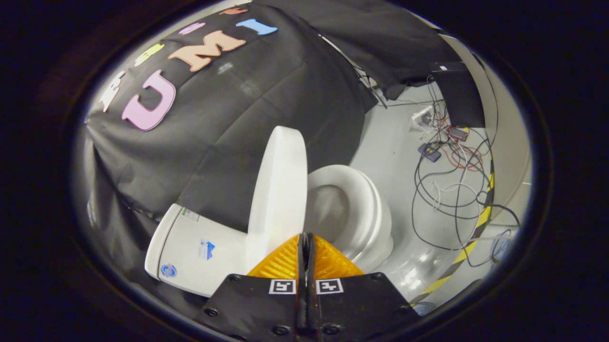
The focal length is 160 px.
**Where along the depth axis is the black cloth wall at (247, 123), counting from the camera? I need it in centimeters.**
59.1 centimeters

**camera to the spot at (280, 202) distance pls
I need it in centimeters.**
14.3 centimeters

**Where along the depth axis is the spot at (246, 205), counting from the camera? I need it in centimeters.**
69.8 centimeters

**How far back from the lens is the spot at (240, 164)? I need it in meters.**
0.634 meters

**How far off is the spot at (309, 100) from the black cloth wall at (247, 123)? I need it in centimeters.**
33.0 centimeters

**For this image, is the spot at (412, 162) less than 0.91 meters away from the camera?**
Yes

